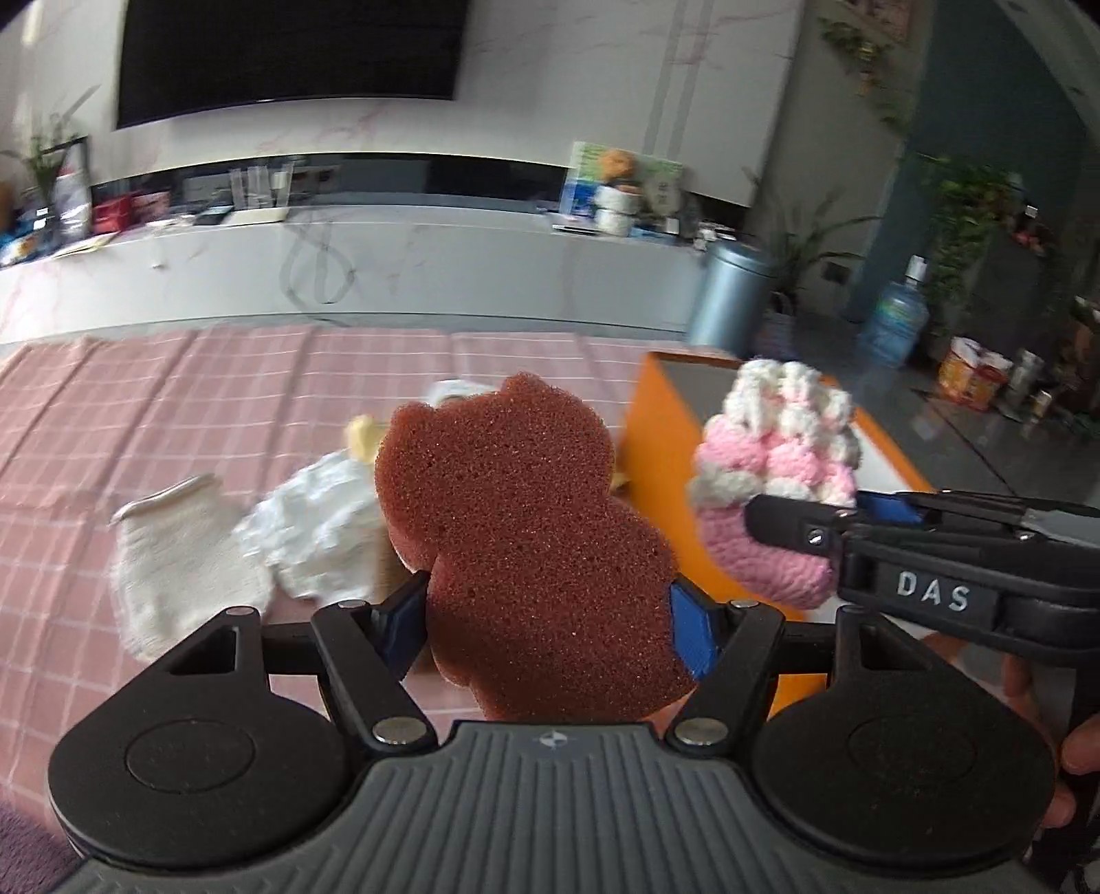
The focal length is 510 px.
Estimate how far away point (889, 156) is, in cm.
164.6
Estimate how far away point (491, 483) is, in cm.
13.8
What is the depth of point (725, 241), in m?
1.486
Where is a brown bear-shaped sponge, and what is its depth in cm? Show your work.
Pixel: (522, 543)
Edge pixels: (428, 604), (653, 527)
Size in the image = √((653 − 428)² + (604 − 527)²) = 238 px
Real size ≈ 6.3 cm
Depth = focal length × real size / size in the image = 510 × 6.3 / 238 = 13.5 cm
